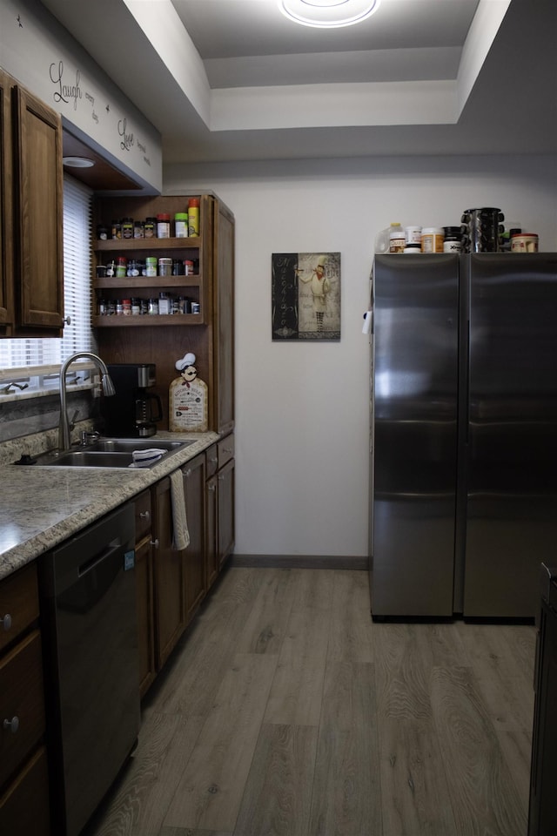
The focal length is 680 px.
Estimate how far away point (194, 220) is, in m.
3.65
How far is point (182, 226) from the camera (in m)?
3.67
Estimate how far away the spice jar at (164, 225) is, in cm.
365.6
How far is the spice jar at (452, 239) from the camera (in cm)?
346.1
